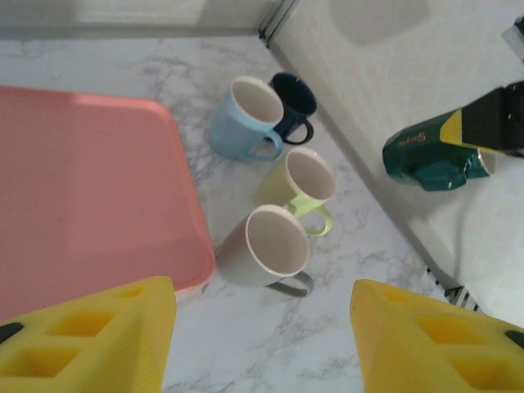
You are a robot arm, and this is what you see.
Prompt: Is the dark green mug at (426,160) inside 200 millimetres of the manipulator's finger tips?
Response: no

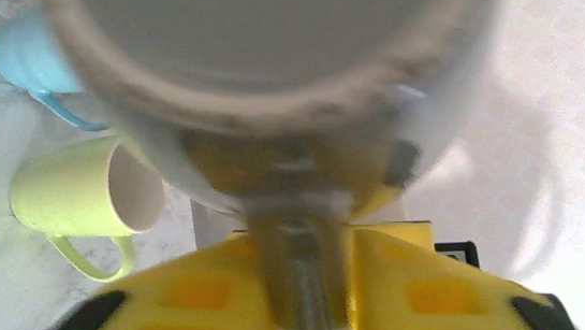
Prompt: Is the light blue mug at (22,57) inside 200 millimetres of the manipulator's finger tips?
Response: no

